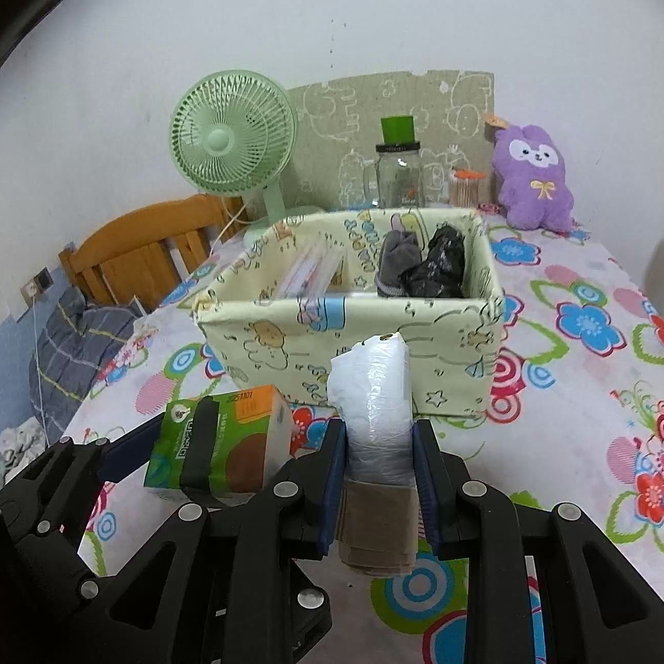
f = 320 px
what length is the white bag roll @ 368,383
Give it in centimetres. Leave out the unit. 5.7
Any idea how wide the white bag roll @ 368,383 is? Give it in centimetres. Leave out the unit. 2.8
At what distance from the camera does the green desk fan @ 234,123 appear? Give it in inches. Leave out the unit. 12.7
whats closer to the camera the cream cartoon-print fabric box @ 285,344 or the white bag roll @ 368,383 white bag roll
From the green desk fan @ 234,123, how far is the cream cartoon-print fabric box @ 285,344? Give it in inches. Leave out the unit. 14.7
